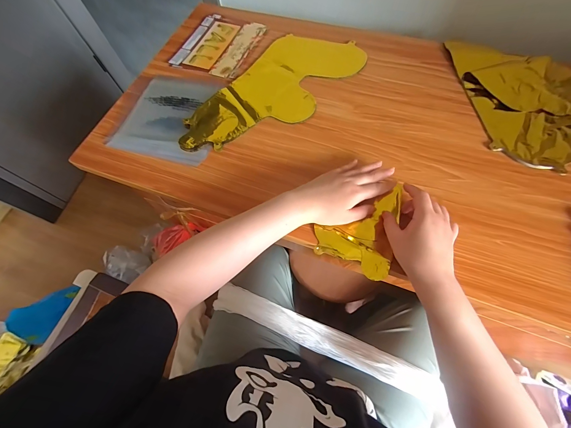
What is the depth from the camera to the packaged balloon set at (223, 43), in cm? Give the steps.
Opposite edges: (168, 62), (266, 27)
Real span across the view ≈ 25.1 cm
Span in pixels = √((266 - 168)² + (62 - 27)²) = 104 px
Focal length ≈ 260 px
Distance = focal length × real span / span in pixels = 260 × 25.1 / 104 = 62.8 cm
